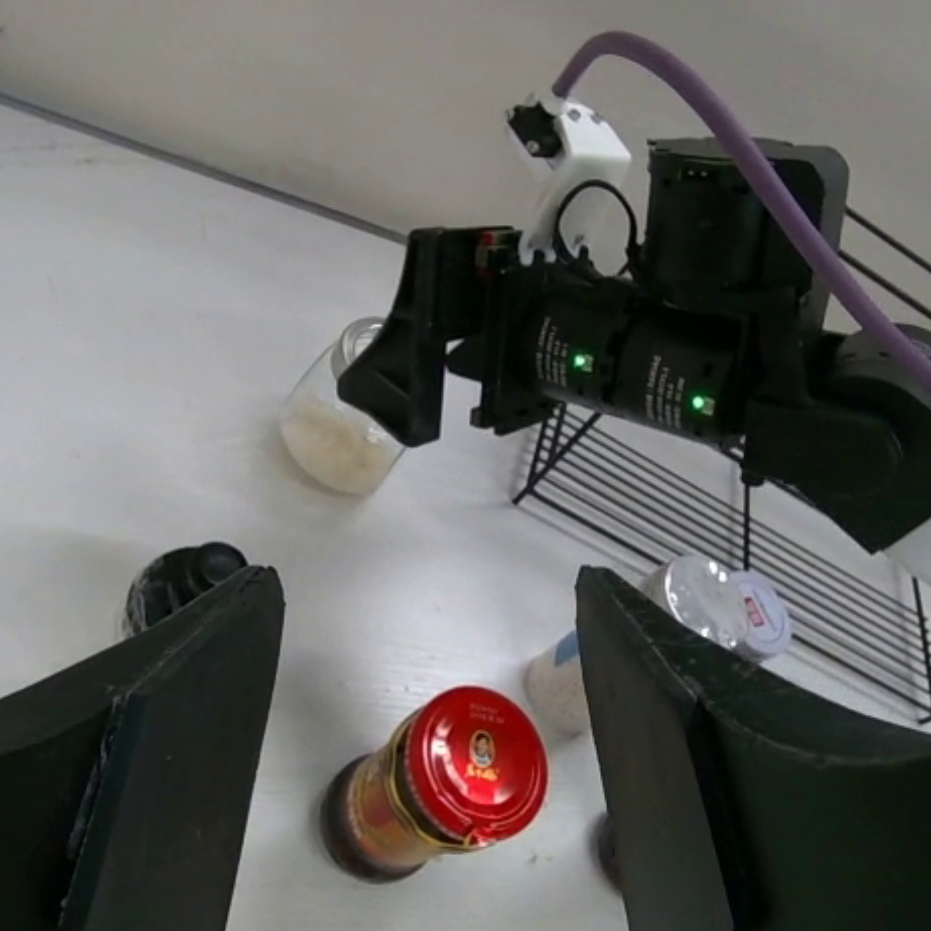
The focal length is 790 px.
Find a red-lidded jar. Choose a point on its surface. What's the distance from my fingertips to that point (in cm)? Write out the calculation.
Where the fingertips would meet: pixel (427, 581), depth: about 14.9 cm
Red-lidded jar: pixel (456, 784), depth: about 32.2 cm
Ahead = object depth - fingertip depth = 32.2 - 14.9 = 17.3 cm
Right of the fingertips: about 0.5 cm
Down from the fingertips: about 10.3 cm
Straight-line distance = sqrt(ahead^2 + right^2 + down^2) = sqrt(17.3^2 + 0.5^2 + 10.3^2) = 20.1 cm
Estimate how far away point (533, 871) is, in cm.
46.0
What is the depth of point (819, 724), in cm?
7.3
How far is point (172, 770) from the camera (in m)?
0.093
